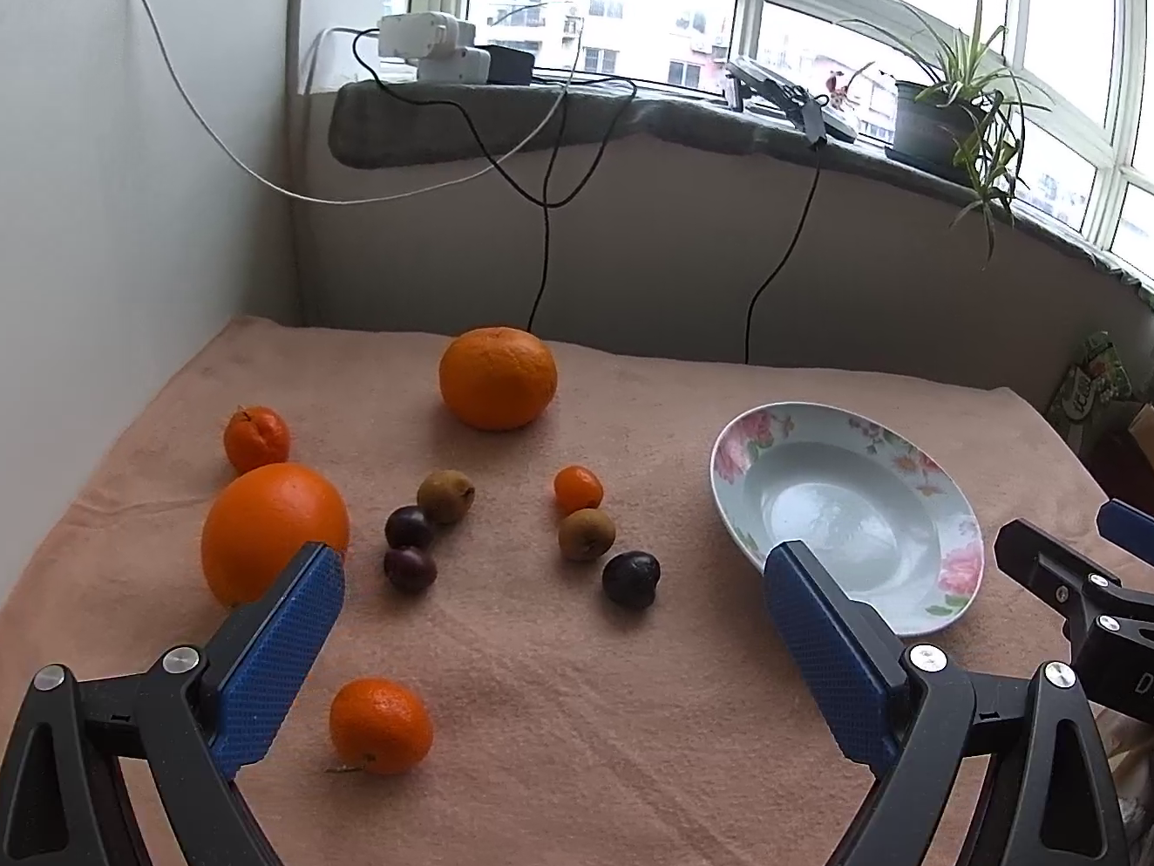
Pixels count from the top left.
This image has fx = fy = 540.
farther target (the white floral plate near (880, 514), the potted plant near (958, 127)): the potted plant
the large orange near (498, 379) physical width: 3 in
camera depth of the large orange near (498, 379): 12 in
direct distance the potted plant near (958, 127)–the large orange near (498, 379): 24 in
